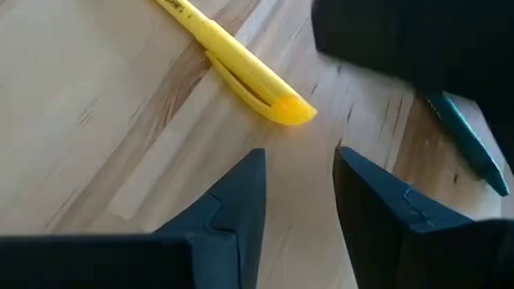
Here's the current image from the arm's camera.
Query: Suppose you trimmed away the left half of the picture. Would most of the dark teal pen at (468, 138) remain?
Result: yes
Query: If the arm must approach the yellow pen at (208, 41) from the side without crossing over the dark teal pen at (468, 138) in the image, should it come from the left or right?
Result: left
